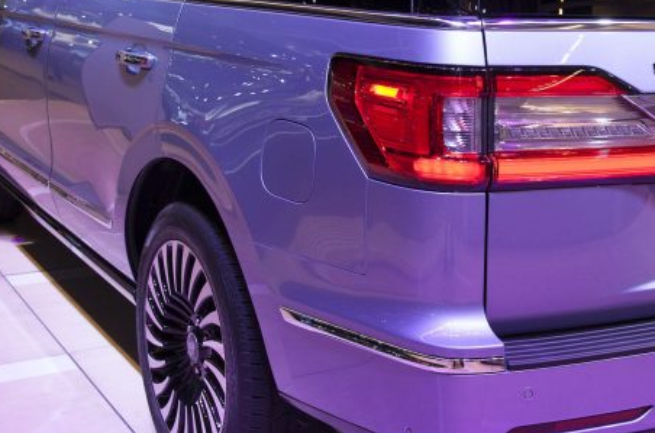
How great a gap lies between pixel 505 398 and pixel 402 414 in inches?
8.2

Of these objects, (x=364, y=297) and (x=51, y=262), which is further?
(x=51, y=262)

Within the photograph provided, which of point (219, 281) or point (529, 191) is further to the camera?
point (219, 281)

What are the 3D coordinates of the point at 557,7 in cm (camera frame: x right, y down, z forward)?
(45, -41, 209)

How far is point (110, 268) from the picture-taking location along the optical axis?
11.7ft

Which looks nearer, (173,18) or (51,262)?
(173,18)

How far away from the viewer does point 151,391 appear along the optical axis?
3160 millimetres

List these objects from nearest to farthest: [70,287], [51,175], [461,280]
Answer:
[461,280], [51,175], [70,287]

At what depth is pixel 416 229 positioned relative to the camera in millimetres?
2008

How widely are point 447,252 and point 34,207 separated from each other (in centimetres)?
279

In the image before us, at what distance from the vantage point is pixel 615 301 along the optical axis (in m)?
2.14

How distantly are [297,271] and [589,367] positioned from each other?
63 cm

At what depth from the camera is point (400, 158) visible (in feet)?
6.69

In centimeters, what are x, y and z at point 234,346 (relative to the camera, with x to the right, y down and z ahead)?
(-22, 30, 258)

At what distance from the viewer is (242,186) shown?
97.1 inches

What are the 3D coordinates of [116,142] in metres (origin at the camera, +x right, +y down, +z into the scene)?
(-0.62, -0.22, 3.23)

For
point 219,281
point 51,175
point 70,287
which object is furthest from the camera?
point 70,287

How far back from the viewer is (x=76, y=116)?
11.7 ft

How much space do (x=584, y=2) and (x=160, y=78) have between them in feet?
4.05

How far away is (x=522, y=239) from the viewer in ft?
6.63

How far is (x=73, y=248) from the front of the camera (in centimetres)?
395

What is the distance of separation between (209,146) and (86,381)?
1.41 m

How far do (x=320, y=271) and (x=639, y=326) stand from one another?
2.12 ft
